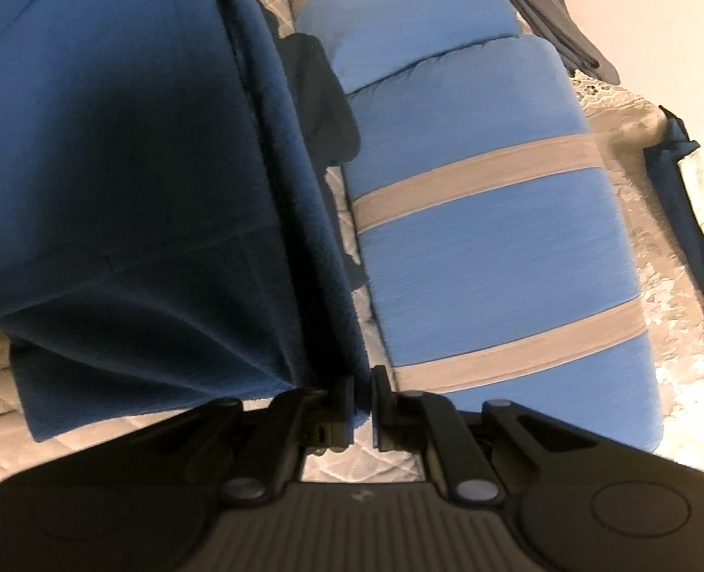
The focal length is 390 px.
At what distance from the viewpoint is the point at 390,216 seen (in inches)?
18.73

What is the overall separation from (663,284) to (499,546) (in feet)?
1.823

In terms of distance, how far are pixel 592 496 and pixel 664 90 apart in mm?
788

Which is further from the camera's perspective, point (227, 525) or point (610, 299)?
point (610, 299)

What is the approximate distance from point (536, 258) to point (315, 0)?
0.484 m

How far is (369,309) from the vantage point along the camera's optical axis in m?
0.504

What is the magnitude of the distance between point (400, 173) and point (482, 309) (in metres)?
0.186

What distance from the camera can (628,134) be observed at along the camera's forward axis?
0.429 meters

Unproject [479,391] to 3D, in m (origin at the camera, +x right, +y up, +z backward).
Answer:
(0.146, -0.122, -0.434)

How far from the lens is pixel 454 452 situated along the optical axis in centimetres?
6.8

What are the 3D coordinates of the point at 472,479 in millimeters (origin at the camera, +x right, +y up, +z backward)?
(20, -32, -59)

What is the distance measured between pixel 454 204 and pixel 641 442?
0.378 meters

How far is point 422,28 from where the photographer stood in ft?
1.508

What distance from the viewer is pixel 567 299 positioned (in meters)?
0.396

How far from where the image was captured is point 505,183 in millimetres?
418

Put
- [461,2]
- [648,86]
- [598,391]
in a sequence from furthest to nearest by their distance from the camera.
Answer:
[648,86]
[461,2]
[598,391]

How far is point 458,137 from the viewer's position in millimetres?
437

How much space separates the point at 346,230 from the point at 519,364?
27.1 centimetres

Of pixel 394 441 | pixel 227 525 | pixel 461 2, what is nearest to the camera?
pixel 227 525

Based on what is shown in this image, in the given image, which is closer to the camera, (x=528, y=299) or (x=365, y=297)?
(x=528, y=299)

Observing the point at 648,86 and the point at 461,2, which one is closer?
the point at 461,2

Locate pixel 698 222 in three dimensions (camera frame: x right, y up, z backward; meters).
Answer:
(0.425, 0.077, -0.350)

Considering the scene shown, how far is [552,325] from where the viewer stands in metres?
0.402
